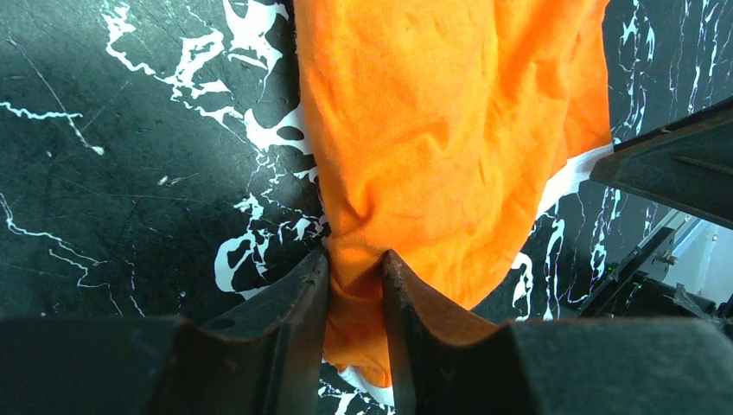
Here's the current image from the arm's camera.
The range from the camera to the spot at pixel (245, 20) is 11cm.
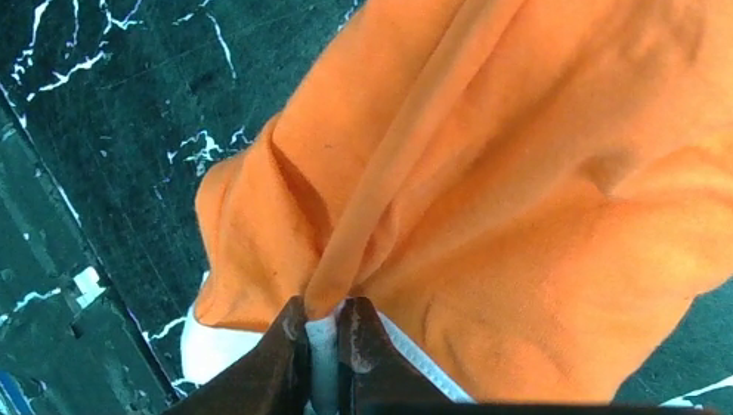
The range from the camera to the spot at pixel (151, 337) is 20cm.
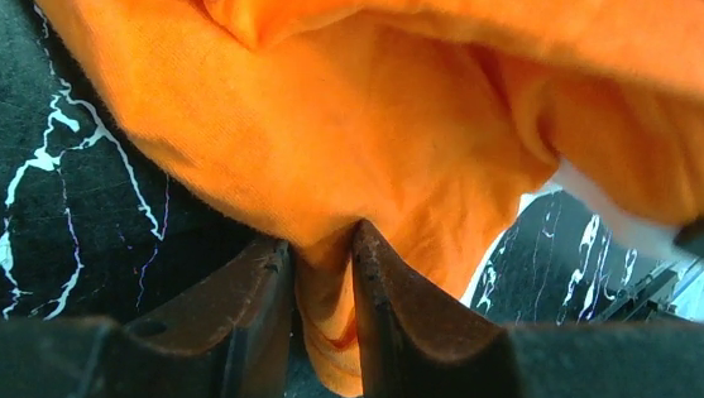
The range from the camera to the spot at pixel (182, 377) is 5cm.
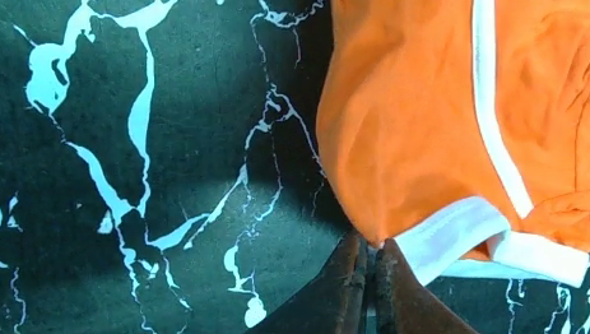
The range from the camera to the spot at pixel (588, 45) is 24cm.
